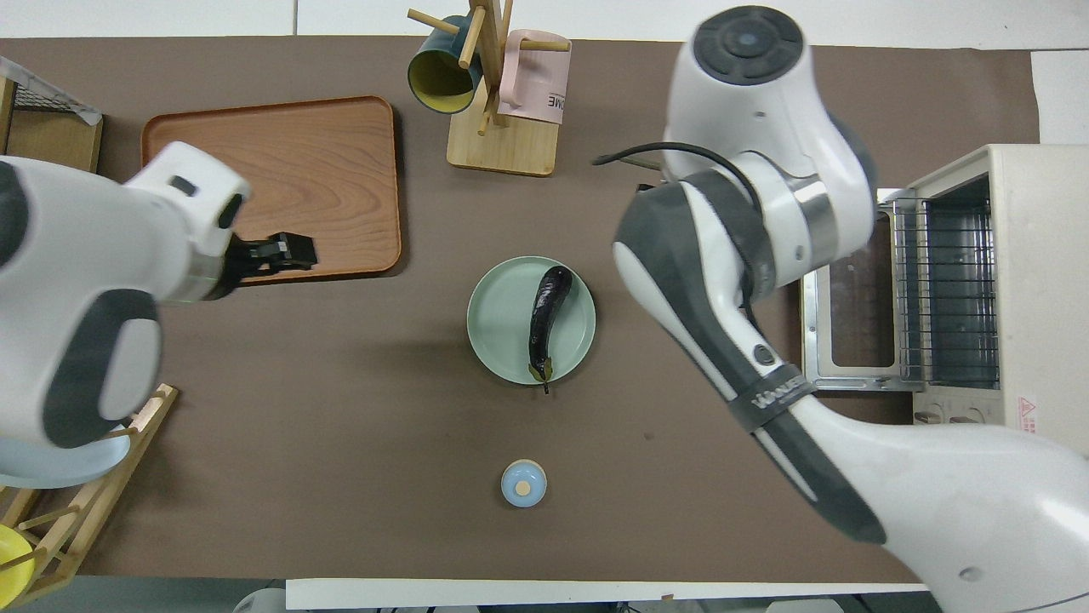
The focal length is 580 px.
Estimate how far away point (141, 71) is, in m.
0.88
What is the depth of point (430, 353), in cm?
84.6
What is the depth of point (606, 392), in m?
0.84
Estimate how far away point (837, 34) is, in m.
0.89
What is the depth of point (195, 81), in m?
0.88
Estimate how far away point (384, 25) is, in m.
0.89
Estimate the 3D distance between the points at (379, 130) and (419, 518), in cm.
57.2
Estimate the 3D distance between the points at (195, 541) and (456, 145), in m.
0.68
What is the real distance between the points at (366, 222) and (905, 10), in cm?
88.5
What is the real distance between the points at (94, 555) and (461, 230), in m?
0.69
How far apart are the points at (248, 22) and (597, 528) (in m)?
0.92
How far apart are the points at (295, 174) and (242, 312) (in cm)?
21.6
